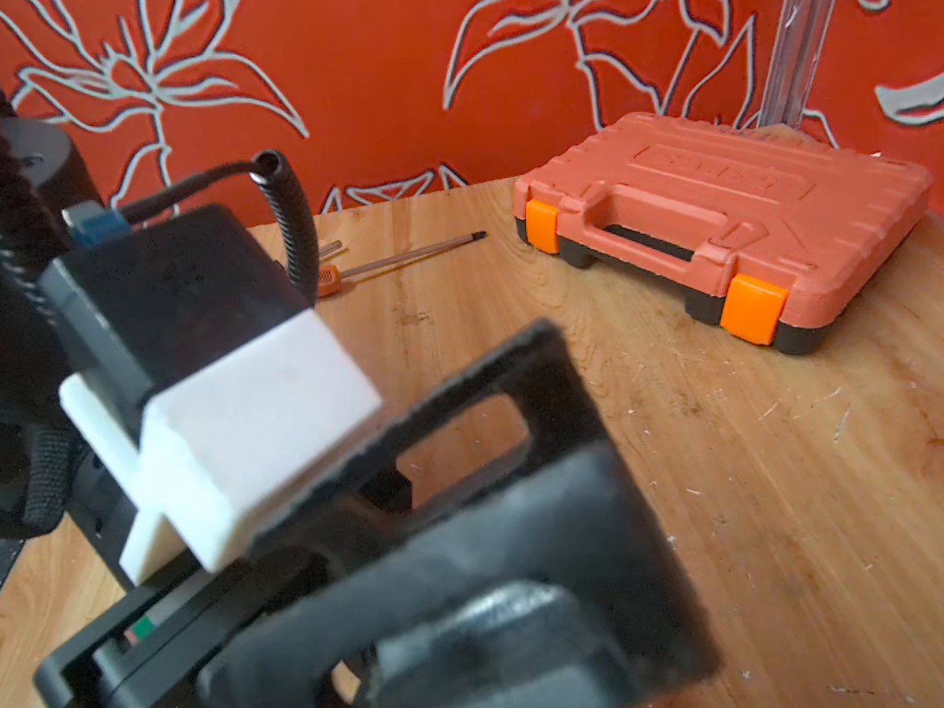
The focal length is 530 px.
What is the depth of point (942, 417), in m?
0.312
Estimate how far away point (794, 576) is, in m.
0.260
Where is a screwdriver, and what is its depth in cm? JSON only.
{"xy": [439, 247], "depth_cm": 52.0}
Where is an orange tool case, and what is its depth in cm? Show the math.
Position in the image: (720, 216)
Edges: (539, 166), (880, 267)
Apparent size = √((880 − 539)² + (267 − 166)²) = 356 px
True size ≈ 27.2 cm
Depth = focal length × true size ÷ apparent size = 530 × 27.2 ÷ 356 = 40.5 cm
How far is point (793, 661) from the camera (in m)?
0.235
